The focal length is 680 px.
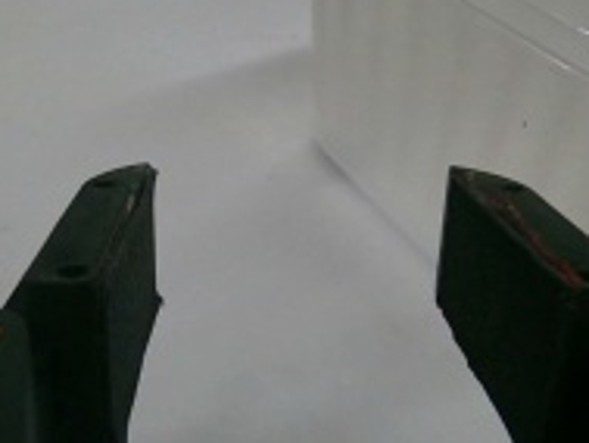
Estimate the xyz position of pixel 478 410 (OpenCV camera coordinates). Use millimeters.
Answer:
(48, 50, 188)

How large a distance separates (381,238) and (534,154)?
76 mm

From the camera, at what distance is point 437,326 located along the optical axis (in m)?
0.205

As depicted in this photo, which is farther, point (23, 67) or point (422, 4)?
point (23, 67)

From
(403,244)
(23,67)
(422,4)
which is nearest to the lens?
(422,4)

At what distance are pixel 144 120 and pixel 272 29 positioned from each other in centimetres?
8.8

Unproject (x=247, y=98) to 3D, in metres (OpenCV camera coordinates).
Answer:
(-0.020, -0.050, 0.274)

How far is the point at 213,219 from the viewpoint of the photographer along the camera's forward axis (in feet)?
0.740

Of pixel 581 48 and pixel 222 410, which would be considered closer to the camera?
pixel 222 410

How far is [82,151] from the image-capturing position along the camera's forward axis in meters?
0.243

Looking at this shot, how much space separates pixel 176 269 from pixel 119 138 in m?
0.068

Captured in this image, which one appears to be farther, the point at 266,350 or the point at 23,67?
the point at 23,67

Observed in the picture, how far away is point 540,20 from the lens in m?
0.219

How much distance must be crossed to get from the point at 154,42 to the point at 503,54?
18.6 cm

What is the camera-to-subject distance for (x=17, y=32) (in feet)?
0.965

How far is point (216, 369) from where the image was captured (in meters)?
0.188

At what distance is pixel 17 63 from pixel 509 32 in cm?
21.2

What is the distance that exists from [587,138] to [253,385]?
10.3cm

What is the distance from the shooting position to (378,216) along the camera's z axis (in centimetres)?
23.4

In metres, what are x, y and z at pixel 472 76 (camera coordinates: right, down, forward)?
(0.042, -0.035, 0.165)

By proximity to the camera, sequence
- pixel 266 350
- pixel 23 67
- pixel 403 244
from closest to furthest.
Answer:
pixel 266 350 → pixel 403 244 → pixel 23 67

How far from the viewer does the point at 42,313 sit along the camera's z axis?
7.2 cm

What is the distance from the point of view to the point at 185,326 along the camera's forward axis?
19.7cm
